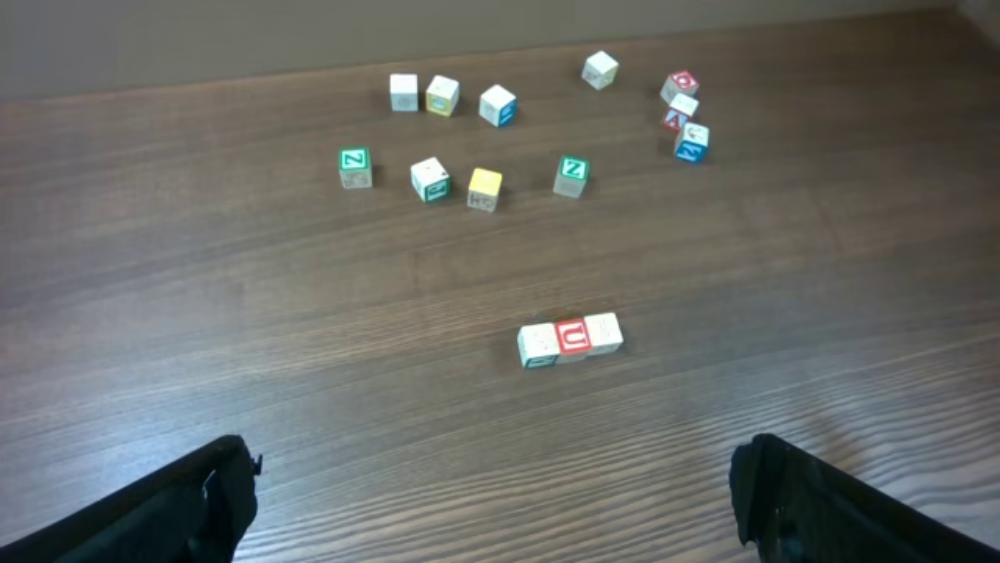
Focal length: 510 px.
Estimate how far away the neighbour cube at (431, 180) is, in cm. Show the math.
Real size ~ 4.0 cm
Opposite edges: (422, 162), (439, 197)
Apparent size = sqrt((439 - 422)**2 + (197 - 162)**2) = 39 px
Distance = focal length * real size / apparent size = 510 * 4.0 / 39 = 52.3 cm
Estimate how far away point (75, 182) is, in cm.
51.4
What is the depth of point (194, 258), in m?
0.487
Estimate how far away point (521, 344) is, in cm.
46.5
